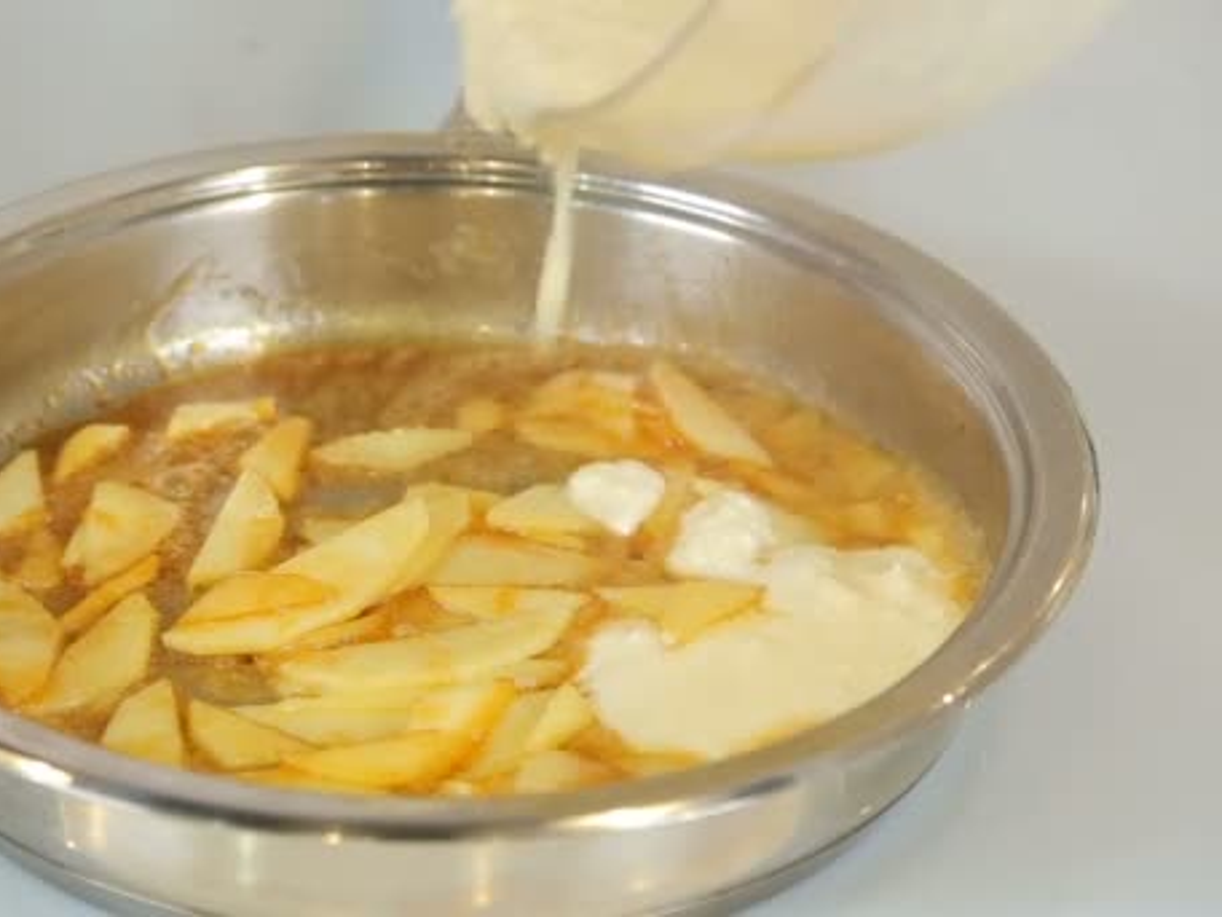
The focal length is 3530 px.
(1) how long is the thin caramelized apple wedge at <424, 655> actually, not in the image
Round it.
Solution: 6 cm.
